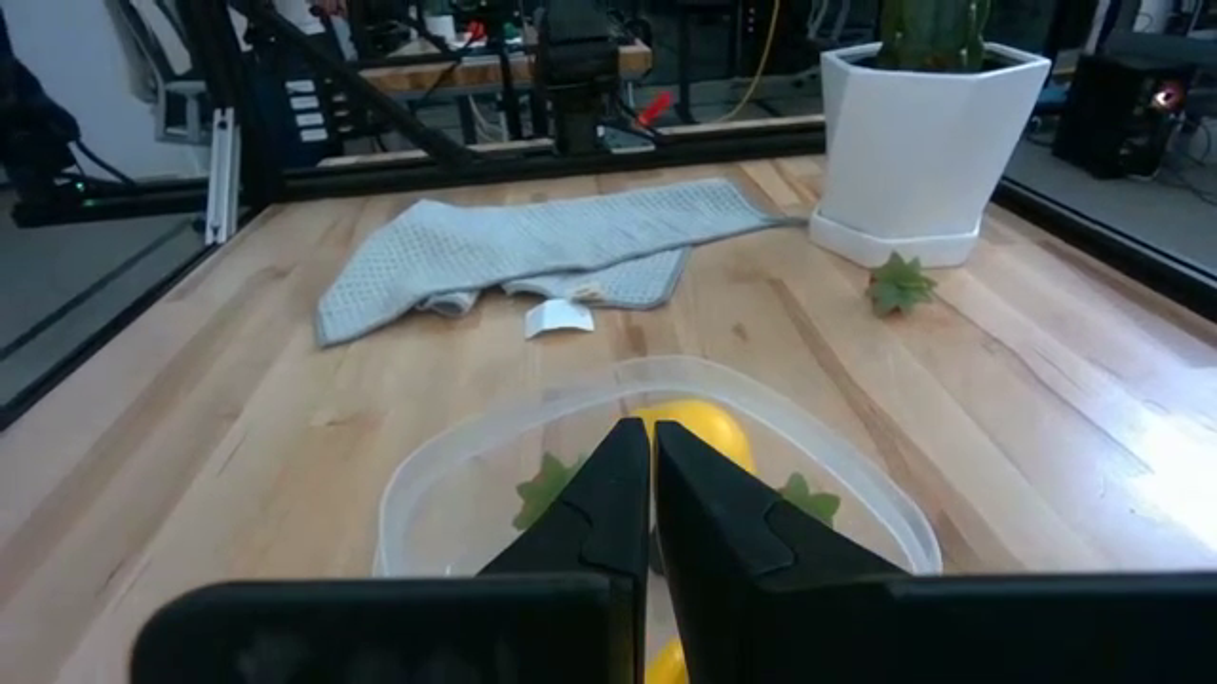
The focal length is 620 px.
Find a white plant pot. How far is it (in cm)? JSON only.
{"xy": [923, 126], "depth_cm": 40.0}
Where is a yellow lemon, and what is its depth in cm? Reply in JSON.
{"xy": [708, 420], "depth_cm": 25.0}
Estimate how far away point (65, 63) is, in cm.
282.4
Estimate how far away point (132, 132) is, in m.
3.030
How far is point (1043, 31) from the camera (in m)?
3.516
